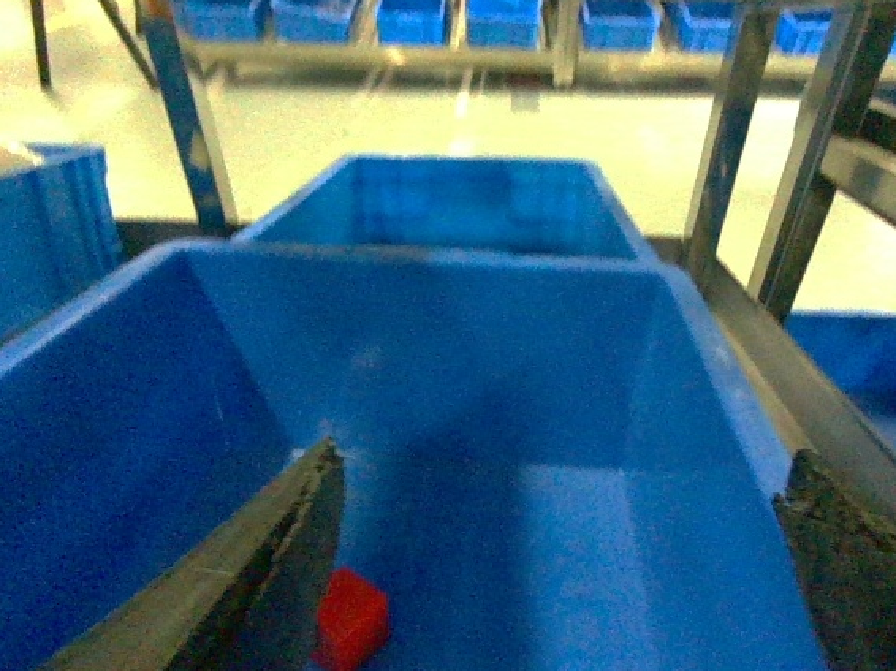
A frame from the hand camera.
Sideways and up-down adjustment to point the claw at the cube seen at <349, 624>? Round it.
Left: 9 centimeters, down: 23 centimeters
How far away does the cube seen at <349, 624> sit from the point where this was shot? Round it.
32 centimeters
